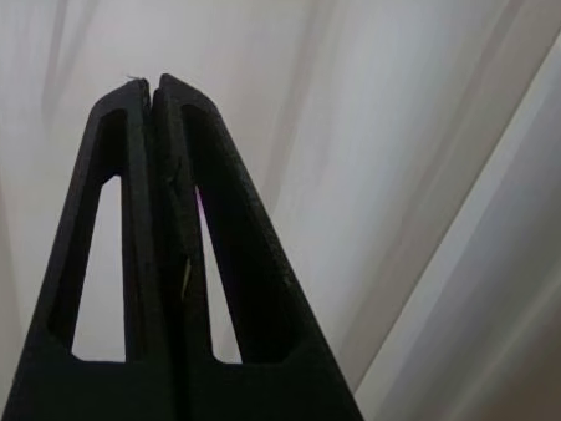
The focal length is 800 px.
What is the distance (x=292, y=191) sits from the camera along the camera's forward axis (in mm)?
690

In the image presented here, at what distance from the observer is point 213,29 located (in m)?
0.56

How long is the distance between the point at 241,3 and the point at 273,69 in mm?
60

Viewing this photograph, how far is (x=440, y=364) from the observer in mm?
801

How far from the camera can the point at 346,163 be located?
66.9cm

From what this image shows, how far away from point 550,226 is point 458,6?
188 millimetres

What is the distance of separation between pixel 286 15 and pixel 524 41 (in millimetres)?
156

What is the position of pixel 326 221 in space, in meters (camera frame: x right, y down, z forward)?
(0.035, 0.009, 0.721)

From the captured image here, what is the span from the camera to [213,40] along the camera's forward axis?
570mm

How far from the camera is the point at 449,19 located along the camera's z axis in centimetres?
57.0

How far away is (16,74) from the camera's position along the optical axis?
0.58 m

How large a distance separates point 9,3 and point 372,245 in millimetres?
379

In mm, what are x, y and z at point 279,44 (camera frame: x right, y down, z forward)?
(-2, -117, 576)

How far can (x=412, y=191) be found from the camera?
26.79 inches

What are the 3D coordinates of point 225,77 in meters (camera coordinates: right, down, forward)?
(-0.041, -0.097, 0.592)

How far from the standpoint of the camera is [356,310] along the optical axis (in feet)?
2.62
